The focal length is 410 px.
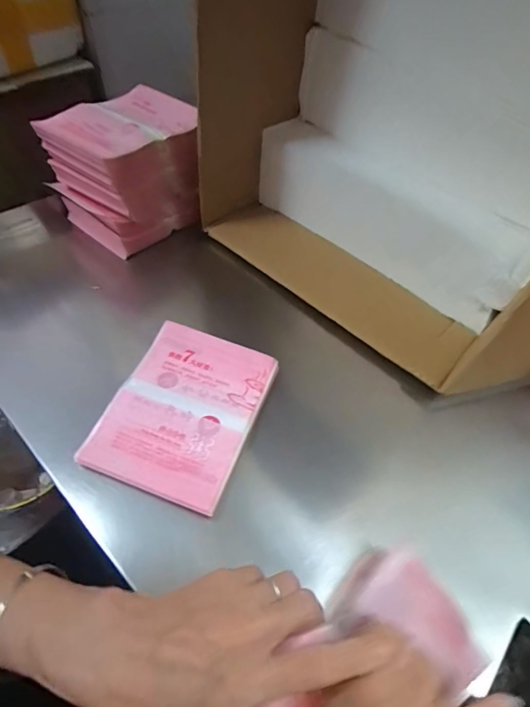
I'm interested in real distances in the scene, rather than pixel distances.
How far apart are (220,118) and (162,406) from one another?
33.1cm

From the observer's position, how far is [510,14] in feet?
1.63

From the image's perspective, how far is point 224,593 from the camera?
0.831 ft

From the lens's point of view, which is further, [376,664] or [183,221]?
[183,221]

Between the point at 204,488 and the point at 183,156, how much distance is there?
381 mm

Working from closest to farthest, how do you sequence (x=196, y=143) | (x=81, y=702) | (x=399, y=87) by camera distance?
(x=81, y=702), (x=196, y=143), (x=399, y=87)

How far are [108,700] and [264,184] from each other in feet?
1.85

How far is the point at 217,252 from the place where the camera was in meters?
0.53

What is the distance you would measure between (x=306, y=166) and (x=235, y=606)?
1.697 feet

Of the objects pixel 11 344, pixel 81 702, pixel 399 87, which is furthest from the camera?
pixel 11 344

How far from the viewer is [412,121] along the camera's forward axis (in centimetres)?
54.1

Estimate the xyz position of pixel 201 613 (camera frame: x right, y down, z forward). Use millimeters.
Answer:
(-38, 155, 242)

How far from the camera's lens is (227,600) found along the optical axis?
24.9 centimetres

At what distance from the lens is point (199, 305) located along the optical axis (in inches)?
23.48

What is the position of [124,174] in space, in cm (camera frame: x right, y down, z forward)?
(-15.3, -19.5, 44.2)

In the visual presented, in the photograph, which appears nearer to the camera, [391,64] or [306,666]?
[306,666]

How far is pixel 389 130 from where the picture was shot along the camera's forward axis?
539 millimetres

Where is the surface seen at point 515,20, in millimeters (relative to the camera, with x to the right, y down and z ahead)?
(310, -412, 502)

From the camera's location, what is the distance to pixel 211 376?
39.9cm

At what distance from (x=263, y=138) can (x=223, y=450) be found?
16.07 inches

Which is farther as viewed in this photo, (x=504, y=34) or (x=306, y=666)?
(x=504, y=34)

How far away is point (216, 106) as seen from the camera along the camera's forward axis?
0.44 m

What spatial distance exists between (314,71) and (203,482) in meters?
0.50
